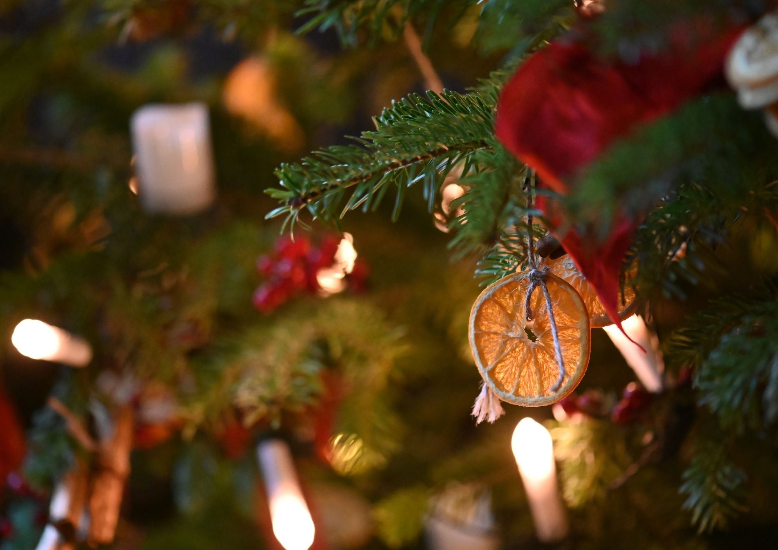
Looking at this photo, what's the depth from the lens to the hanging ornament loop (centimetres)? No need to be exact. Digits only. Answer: 43
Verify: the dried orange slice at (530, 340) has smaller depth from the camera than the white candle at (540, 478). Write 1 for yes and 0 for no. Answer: 1
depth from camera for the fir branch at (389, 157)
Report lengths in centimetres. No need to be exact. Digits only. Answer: 42
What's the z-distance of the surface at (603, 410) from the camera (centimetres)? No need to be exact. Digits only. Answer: 61
